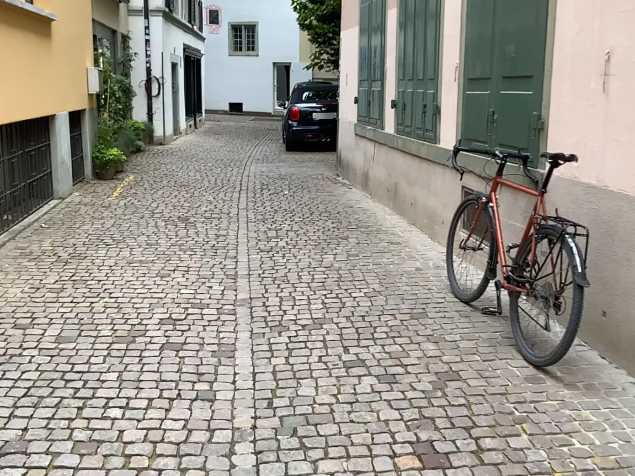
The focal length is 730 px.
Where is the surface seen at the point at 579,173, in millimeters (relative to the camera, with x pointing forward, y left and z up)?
(4037, -1442, 353)

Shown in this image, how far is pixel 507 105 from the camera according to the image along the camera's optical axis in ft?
16.1

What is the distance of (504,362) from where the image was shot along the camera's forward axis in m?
3.83

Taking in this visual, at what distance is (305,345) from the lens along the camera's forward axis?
4.10 m

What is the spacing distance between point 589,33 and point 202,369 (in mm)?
2697

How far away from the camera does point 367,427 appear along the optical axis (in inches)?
124

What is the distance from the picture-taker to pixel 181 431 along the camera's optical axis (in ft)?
10.1

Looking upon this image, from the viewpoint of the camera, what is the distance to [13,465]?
2.75m

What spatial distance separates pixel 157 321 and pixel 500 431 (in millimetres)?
2200

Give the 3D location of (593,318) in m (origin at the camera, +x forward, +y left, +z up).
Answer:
(3.92, -1.47, -0.42)

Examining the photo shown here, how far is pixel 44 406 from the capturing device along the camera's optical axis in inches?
127

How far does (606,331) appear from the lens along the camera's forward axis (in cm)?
381

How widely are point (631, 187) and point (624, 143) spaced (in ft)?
0.74

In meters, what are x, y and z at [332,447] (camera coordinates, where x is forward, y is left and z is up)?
(2.97, -0.06, -0.85)

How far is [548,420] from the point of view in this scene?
3176 millimetres
